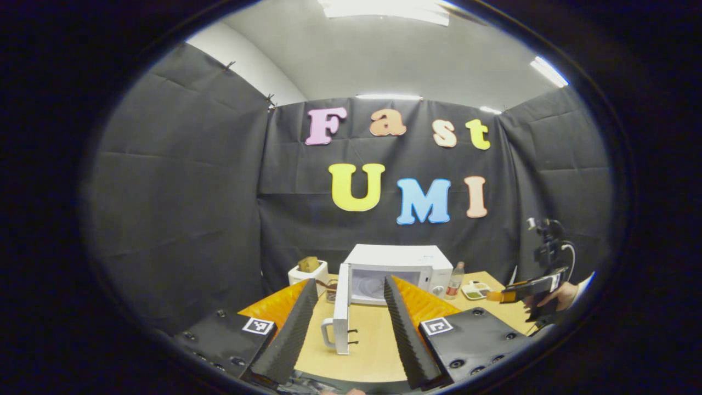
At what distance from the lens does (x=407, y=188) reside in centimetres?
106.6

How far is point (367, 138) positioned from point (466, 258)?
1166mm

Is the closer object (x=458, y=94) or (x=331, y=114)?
(x=331, y=114)

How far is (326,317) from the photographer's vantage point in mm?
567

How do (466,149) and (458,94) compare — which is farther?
(458,94)

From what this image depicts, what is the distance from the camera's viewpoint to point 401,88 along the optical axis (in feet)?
7.35

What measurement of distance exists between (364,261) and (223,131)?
3.611ft

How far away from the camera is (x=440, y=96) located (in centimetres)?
221.6

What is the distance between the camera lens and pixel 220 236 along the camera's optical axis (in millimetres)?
737

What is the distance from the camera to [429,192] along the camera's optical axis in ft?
3.45

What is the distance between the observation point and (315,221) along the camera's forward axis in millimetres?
1080

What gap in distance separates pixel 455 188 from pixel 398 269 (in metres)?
0.78

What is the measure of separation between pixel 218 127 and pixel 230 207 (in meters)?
0.55

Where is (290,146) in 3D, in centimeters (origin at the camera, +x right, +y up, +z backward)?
(-43.0, 43.8, -113.0)

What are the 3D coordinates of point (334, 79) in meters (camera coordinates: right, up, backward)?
(-0.282, 2.231, -2.160)

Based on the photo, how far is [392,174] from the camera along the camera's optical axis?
1075 millimetres

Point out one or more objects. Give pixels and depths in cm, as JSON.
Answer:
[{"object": "white box", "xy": [308, 272], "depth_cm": 72.5}, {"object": "open door", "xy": [341, 307], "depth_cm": 35.2}]

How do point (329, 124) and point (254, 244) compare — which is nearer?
point (254, 244)
